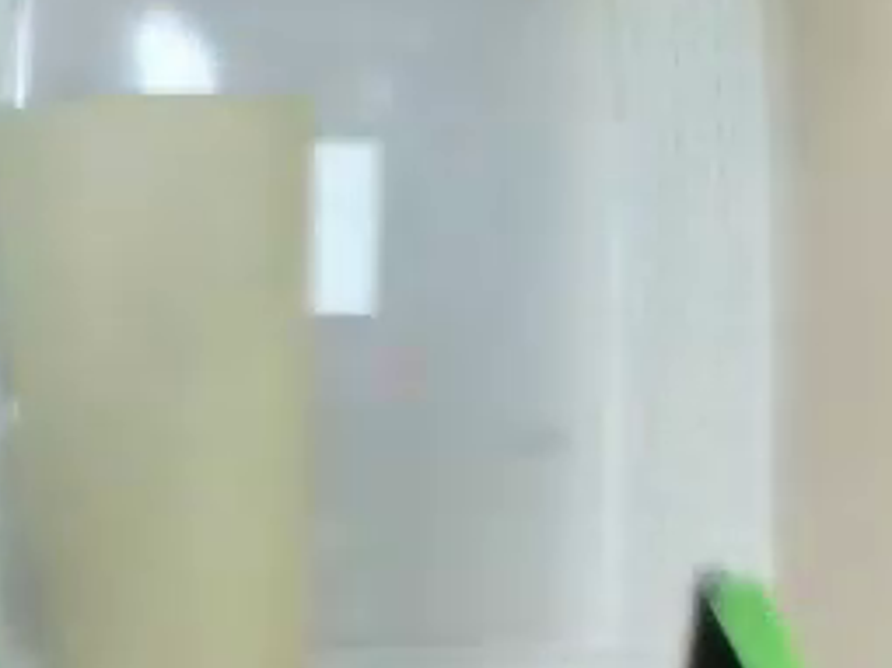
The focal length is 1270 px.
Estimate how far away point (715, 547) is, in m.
0.383
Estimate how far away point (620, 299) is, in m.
0.389
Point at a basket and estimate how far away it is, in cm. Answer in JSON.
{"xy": [701, 250], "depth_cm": 39.4}
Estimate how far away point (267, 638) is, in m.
0.295
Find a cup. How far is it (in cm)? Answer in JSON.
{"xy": [152, 389], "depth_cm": 27.7}
